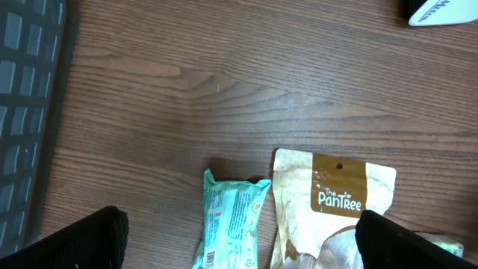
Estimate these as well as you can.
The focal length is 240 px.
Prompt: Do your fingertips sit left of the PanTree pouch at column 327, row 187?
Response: Yes.

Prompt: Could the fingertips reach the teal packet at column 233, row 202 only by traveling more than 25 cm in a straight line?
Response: No.

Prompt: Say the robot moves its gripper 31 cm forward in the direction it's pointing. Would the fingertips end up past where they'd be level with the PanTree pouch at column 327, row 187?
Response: Yes.

